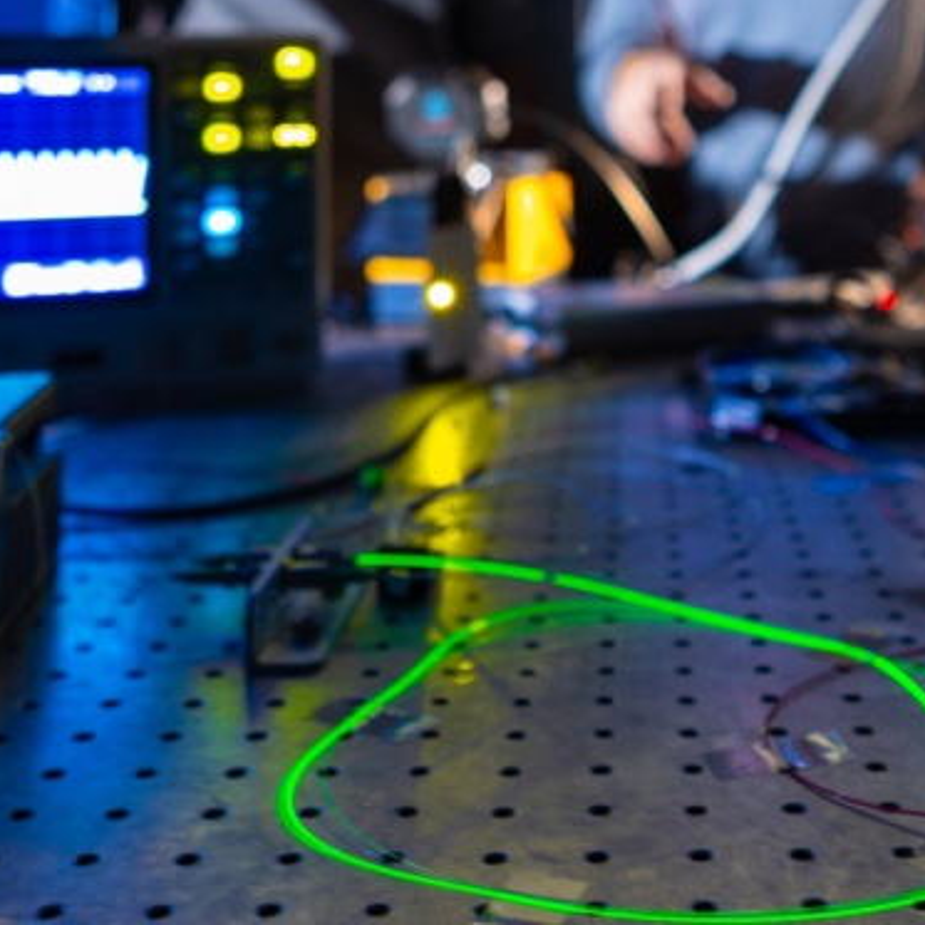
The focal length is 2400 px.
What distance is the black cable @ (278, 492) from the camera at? 105.3 cm, roughly.
